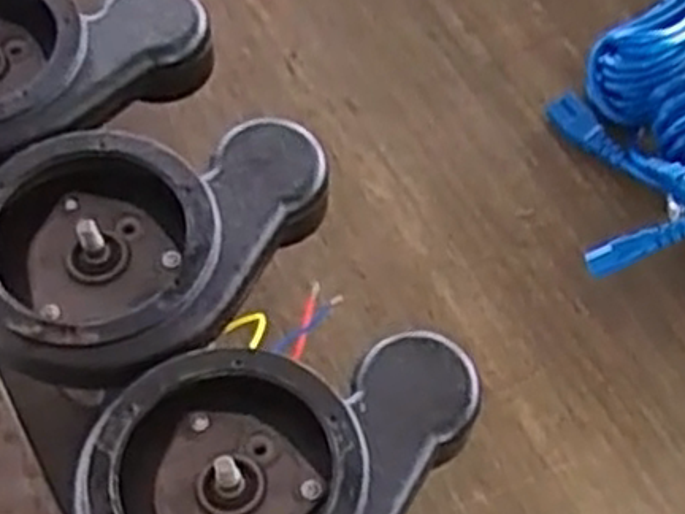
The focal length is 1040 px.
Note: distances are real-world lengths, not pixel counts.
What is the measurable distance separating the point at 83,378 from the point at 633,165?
42.0cm

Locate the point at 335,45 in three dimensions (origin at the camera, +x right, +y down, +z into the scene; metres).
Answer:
(-0.004, -0.155, 0.786)

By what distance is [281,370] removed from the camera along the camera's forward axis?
1.431ft

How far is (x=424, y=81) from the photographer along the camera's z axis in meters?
0.78

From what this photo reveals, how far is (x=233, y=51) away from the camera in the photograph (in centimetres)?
79.7

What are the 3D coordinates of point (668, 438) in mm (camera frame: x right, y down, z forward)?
(203, 113, 628)

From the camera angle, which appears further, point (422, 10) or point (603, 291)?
point (422, 10)

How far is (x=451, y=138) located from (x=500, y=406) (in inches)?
8.41

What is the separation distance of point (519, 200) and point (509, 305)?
0.09m

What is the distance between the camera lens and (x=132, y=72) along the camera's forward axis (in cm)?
52.9

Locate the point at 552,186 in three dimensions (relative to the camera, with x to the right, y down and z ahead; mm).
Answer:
(148, -49, 725)

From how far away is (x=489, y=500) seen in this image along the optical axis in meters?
0.60

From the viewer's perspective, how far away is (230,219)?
0.48m

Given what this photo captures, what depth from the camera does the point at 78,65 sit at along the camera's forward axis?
518 millimetres

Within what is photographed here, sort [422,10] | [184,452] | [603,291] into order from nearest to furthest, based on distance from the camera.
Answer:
[184,452] < [603,291] < [422,10]

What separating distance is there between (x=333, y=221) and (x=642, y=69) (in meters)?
0.25

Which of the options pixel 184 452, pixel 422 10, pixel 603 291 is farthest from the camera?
pixel 422 10

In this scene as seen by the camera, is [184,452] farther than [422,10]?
No

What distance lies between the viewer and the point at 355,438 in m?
0.42

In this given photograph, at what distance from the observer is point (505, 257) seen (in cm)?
69.2

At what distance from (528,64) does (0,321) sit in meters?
0.47

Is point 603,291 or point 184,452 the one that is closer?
point 184,452

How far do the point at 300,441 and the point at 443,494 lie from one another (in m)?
0.16
